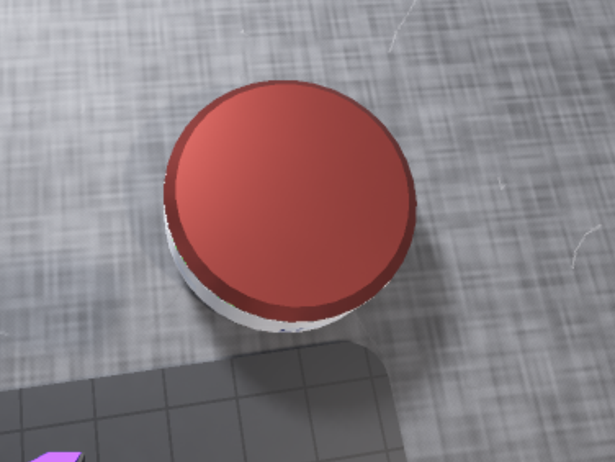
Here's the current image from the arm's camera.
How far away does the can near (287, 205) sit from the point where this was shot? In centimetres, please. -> The range from the camera to the can near (287, 205) is 21 cm.
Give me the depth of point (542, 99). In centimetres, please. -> The estimated depth of point (542, 99) from the camera is 28 cm.
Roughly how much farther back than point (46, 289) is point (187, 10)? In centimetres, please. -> The depth of point (187, 10) exceeds that of point (46, 289) by 4 cm.
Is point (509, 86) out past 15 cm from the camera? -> Yep.
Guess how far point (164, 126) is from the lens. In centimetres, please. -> The depth of point (164, 126) is 25 cm.
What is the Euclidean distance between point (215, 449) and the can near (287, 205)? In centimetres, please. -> The actual distance between point (215, 449) and the can near (287, 205) is close to 8 cm.
